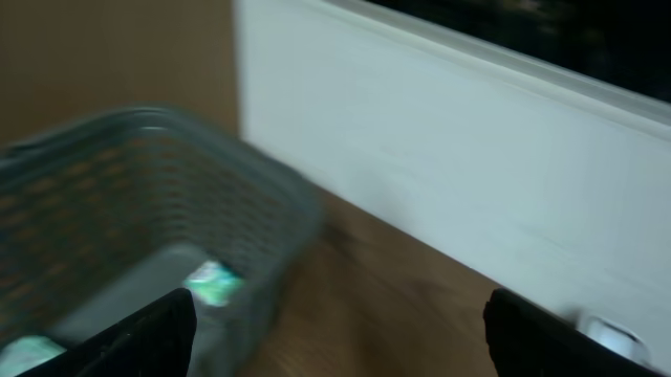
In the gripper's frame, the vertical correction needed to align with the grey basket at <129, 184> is 0.12 meters down.
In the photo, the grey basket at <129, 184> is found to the left of the gripper.
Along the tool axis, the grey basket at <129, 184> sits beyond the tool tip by 0.33 meters.
